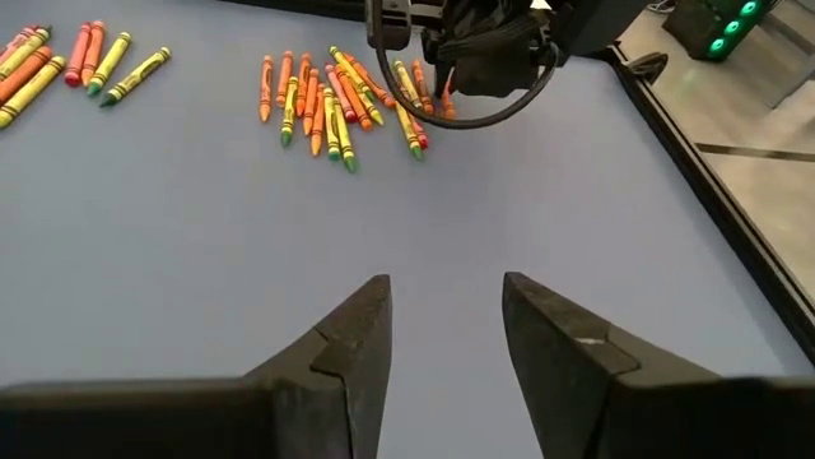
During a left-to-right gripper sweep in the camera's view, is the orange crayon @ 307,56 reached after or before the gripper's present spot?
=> before
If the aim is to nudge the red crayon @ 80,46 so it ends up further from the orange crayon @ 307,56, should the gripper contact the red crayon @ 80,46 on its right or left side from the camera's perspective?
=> right
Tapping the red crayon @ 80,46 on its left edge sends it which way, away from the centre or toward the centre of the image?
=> toward the centre
